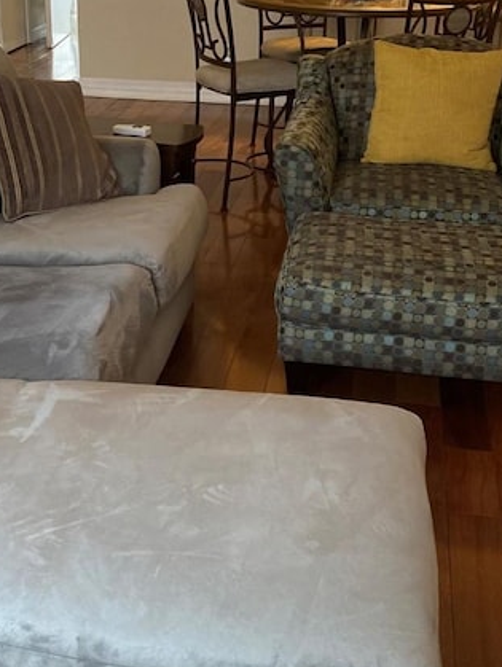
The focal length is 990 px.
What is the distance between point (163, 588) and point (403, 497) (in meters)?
0.43

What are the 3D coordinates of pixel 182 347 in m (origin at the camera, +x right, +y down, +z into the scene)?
(-0.21, 0.04, 3.07)

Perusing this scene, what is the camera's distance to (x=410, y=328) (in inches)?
101

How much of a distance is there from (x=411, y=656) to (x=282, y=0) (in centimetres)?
374

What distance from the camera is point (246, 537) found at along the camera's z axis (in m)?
1.45

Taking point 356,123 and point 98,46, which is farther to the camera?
point 98,46

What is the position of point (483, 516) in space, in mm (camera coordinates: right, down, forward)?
(537, 421, 2391)

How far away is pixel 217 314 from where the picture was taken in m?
3.31

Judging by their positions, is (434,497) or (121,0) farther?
(121,0)

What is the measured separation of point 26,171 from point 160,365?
0.69 meters

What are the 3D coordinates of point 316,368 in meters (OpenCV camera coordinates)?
(0.19, 0.10, 2.97)

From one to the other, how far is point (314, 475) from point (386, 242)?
1254 millimetres

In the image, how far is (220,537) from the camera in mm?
1445

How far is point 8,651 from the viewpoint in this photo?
1.30 m

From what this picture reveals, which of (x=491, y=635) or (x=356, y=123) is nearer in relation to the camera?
(x=491, y=635)

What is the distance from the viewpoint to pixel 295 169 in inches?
118

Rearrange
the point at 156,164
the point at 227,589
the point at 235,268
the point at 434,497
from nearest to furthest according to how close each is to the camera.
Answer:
the point at 227,589 → the point at 434,497 → the point at 156,164 → the point at 235,268

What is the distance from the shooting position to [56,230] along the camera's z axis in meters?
2.69

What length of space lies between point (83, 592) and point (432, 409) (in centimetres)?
167

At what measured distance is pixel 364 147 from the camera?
3473 mm

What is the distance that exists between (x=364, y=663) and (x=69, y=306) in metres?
1.21

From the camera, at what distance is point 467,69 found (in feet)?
11.0

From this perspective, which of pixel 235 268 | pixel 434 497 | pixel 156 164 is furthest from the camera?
pixel 235 268
